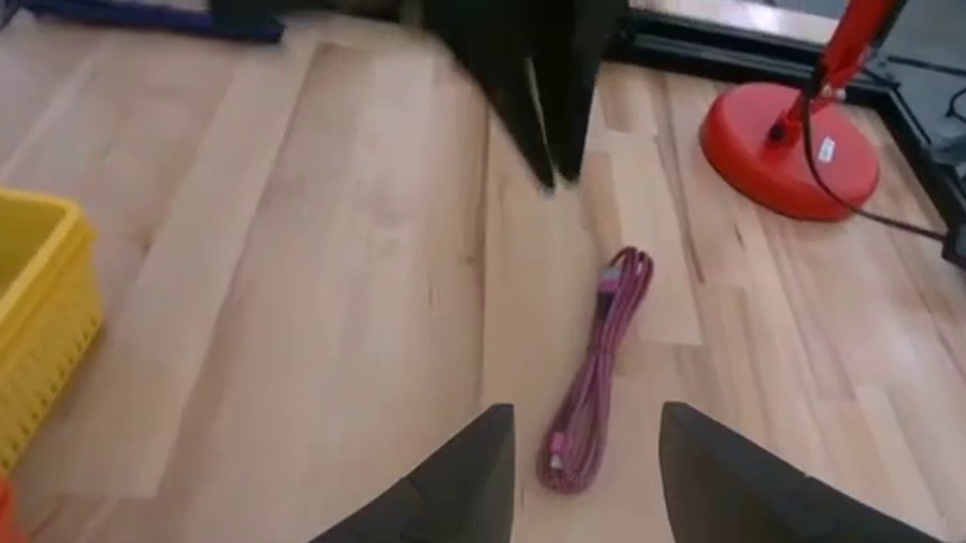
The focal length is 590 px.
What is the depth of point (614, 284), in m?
0.353
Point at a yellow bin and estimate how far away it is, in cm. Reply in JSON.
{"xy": [33, 295], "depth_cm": 22.0}
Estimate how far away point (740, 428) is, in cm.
32.8
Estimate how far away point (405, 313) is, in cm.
32.7
